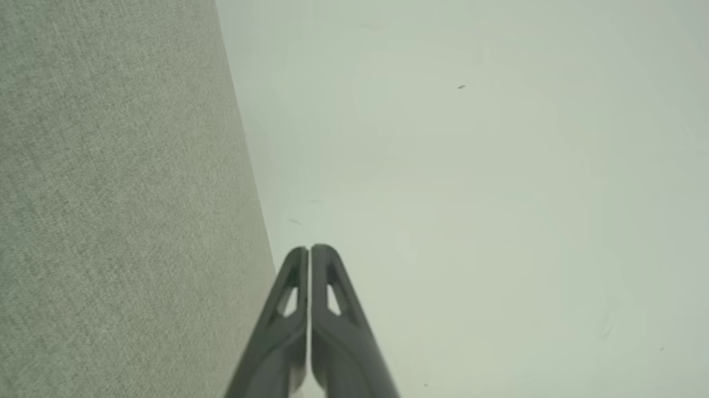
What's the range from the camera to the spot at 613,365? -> Around 641 millimetres.
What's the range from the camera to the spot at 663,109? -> Around 519 millimetres.
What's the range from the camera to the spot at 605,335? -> Around 626 millimetres.
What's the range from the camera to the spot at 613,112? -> Around 521 millimetres.
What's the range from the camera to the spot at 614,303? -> Around 612 millimetres.
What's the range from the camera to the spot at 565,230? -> Around 569 millimetres.
